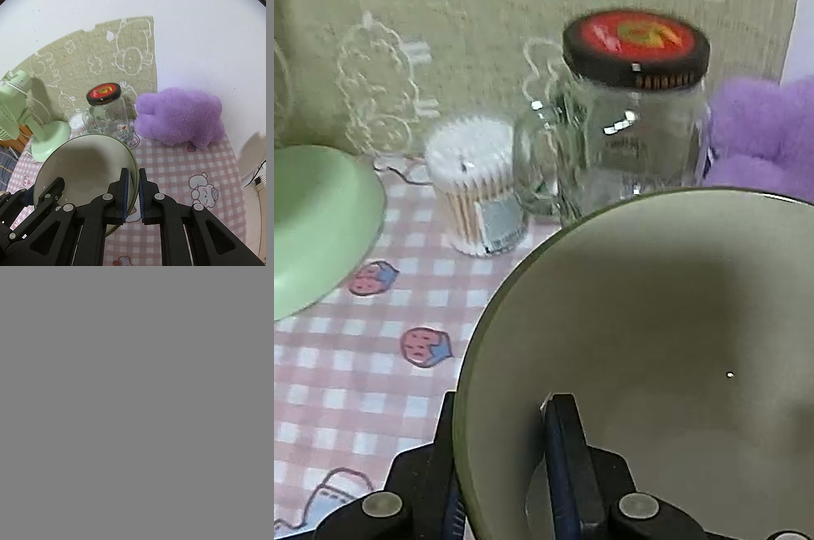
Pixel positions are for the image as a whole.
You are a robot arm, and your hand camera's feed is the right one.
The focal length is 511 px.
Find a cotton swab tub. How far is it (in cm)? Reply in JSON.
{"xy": [475, 186], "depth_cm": 27.7}
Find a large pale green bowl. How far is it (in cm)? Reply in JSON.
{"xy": [716, 360], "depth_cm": 14.7}
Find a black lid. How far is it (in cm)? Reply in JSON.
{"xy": [636, 39], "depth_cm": 21.4}
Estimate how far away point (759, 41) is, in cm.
27.4
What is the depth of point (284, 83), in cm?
36.0
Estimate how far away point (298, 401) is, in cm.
26.6
